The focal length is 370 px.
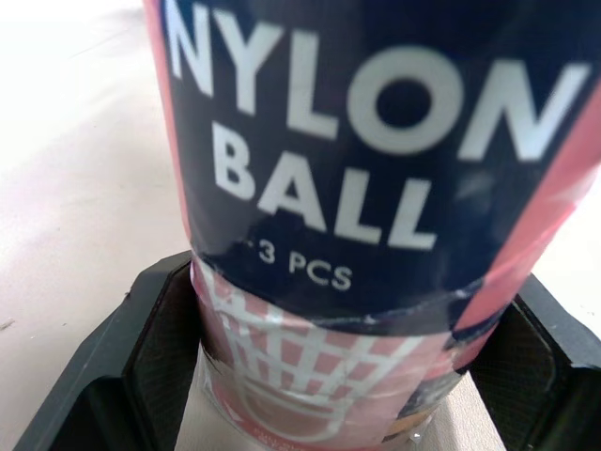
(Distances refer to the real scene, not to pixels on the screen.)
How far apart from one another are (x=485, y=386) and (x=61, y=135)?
19.6 cm

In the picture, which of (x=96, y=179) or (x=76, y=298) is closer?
(x=76, y=298)

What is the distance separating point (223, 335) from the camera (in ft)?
0.214

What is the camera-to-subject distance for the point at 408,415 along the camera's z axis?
0.067 m

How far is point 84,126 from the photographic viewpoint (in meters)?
0.181

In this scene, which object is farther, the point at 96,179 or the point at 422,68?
the point at 96,179

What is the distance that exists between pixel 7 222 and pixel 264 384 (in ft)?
0.382

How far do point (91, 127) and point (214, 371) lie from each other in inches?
6.14

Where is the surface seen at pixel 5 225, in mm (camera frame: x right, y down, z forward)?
(-101, 0, 124)

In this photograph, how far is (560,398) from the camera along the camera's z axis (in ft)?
0.188

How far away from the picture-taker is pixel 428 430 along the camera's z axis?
82mm

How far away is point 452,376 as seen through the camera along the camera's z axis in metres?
0.066

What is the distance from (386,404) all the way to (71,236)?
0.113 metres

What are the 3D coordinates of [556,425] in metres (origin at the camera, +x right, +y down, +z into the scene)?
(0.040, 0.032, 0.058)

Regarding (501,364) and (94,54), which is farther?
(94,54)

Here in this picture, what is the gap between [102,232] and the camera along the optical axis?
0.125 m

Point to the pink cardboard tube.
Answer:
(376, 187)

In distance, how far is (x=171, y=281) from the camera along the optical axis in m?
0.070
